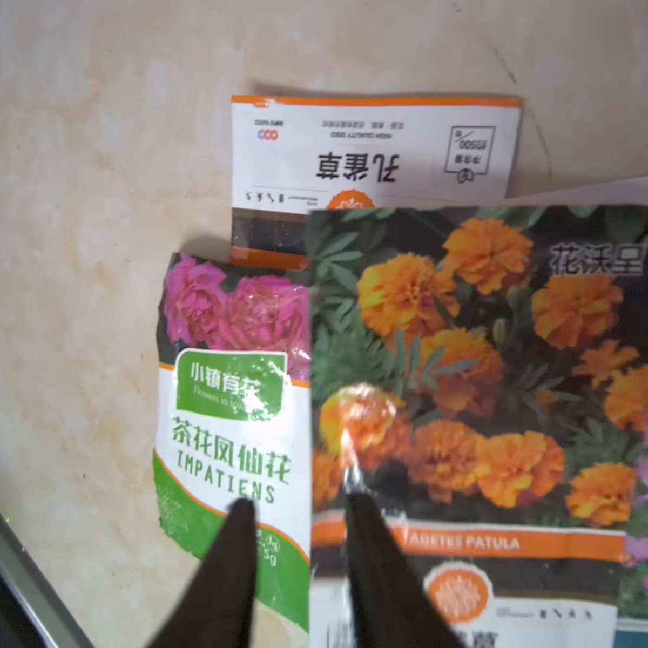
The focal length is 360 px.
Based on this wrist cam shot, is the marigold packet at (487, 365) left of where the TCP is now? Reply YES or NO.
NO
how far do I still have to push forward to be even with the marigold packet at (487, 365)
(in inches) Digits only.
1.8
